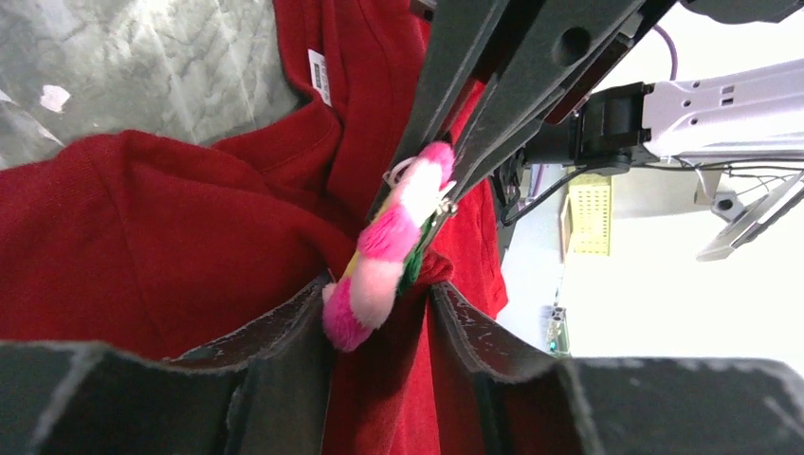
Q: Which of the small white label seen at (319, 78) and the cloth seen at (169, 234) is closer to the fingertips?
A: The cloth.
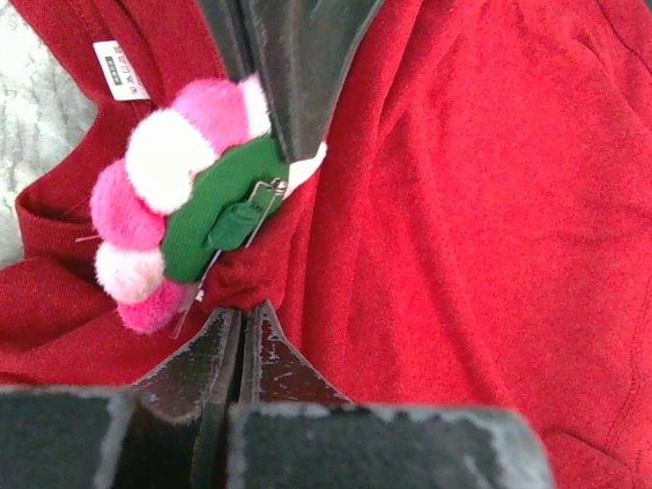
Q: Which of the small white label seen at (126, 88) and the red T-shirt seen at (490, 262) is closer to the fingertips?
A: The small white label.
